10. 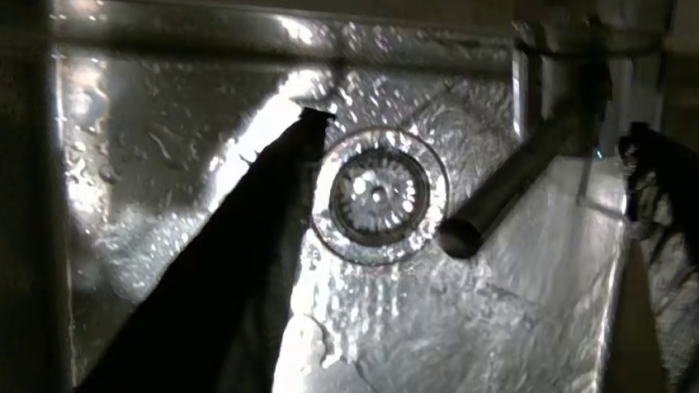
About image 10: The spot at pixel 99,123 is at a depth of 39.0 cm.
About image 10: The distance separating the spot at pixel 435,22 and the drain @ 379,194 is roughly 23.7 cm.
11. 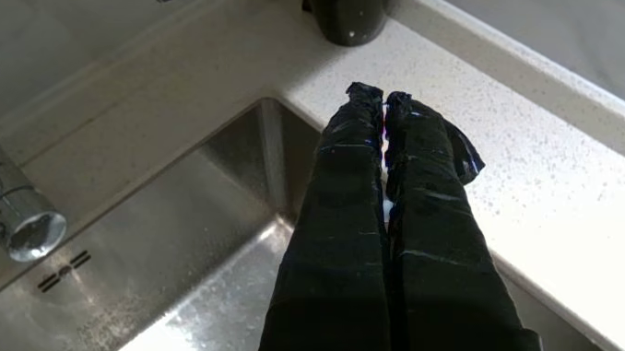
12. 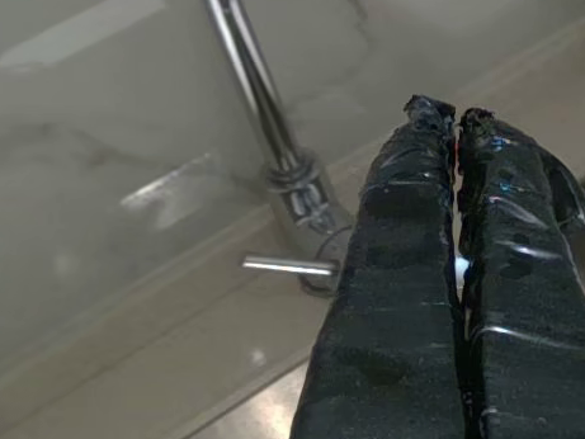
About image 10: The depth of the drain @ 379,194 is 43.6 cm.
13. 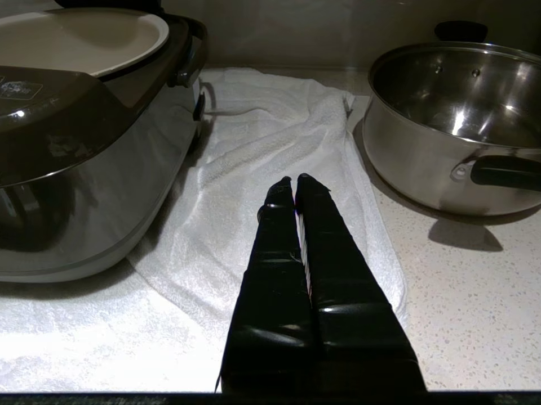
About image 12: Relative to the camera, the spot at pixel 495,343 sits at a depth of 8.5 cm.
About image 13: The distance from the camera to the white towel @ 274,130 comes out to 52.5 cm.
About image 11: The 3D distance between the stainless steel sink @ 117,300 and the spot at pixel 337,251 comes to 55.5 cm.
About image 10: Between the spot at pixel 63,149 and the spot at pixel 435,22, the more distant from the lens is the spot at pixel 63,149.
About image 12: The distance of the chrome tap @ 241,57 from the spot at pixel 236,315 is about 21.7 cm.
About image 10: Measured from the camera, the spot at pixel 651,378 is 45.1 cm away.
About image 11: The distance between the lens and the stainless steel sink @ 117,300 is 59.7 cm.
